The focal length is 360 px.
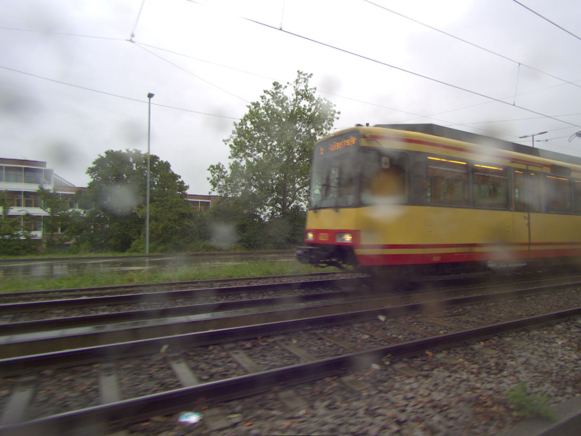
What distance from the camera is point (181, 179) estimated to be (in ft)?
119

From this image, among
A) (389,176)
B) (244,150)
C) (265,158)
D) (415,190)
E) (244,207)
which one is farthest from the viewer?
(244,207)

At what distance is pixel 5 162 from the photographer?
65.0m

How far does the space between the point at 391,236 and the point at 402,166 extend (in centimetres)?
148

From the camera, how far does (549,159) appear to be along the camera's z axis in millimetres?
10730

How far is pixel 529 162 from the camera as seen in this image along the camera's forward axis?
33.0 feet

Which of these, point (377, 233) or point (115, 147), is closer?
point (377, 233)

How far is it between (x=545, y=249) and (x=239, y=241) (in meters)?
20.1

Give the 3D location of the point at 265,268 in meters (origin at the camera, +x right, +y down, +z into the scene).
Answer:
(-0.70, 1.38, 10.08)

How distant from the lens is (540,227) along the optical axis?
33.6 ft

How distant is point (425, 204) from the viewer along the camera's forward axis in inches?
317

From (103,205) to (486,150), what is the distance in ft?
107

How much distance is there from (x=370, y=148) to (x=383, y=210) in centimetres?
155

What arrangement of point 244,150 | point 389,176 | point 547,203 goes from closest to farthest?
point 389,176 < point 547,203 < point 244,150

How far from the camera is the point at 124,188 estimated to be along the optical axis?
32890 millimetres

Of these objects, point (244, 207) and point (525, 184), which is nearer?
point (525, 184)

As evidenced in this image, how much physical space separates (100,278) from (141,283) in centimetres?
99

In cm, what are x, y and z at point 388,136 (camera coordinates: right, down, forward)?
(216, -173, 786)

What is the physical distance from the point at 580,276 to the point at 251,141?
71.0ft

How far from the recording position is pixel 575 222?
11328 millimetres

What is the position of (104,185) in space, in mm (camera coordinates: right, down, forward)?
(-16365, -2742, 31929)

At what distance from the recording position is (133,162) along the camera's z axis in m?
35.4

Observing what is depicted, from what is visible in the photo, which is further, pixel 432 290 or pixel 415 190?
pixel 415 190
